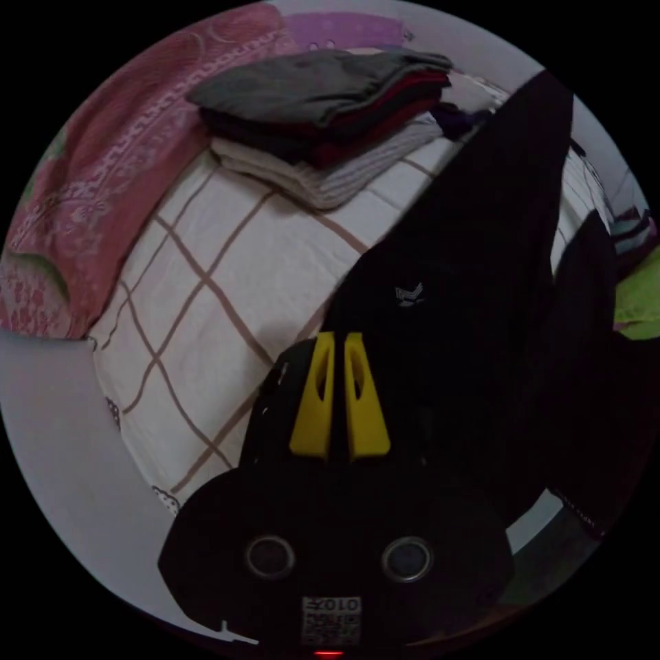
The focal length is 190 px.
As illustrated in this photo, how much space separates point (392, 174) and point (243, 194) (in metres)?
0.258

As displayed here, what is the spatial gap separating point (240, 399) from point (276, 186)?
33.9 cm

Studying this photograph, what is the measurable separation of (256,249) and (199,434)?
0.310 meters

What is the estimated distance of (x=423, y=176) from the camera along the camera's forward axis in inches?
8.77

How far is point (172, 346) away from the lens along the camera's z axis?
0.887 feet

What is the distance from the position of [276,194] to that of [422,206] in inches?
9.00

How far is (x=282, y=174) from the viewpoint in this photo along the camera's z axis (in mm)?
205

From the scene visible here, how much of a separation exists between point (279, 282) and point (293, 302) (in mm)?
36

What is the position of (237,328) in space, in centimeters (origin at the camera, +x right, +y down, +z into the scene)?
(-13.2, -1.0, 24.9)

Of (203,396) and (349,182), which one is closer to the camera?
(349,182)

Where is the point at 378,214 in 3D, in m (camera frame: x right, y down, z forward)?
(0.064, -0.170, 0.233)

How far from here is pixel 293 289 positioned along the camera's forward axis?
0.239 meters

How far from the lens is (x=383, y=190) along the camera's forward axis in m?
0.233

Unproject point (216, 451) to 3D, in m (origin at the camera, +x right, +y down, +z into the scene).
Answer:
(-0.187, 0.185, 0.244)

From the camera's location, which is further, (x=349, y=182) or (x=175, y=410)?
(x=175, y=410)

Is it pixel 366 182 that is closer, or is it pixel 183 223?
pixel 366 182

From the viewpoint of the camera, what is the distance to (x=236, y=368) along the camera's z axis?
0.244m

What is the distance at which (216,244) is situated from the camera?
26.8 cm

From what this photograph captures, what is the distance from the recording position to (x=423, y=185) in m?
0.223

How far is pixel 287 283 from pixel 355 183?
16.4cm

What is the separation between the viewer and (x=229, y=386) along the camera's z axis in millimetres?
245
